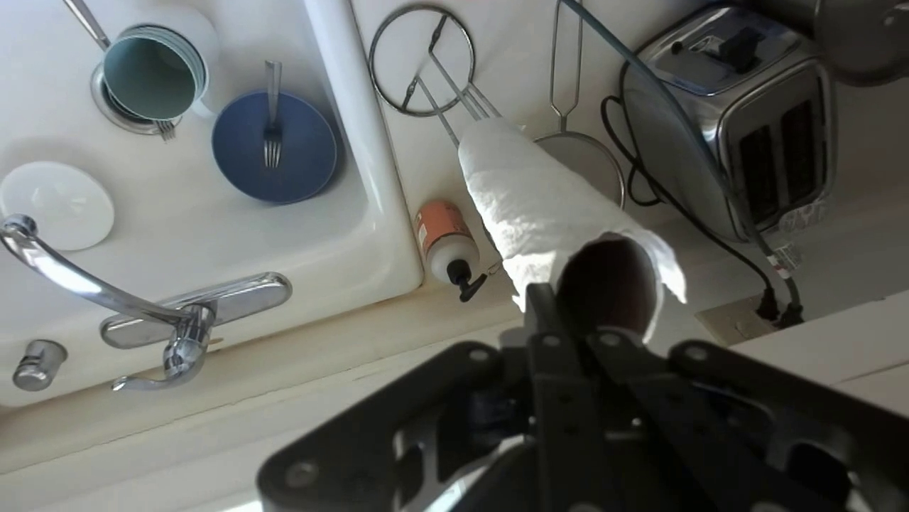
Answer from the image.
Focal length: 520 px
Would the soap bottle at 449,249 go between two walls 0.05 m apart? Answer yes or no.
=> no
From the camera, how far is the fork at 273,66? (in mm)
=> 651 mm
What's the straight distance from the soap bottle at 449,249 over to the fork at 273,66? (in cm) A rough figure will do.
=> 32 cm
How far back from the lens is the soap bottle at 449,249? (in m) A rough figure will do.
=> 0.64 m
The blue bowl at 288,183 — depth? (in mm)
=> 785 mm
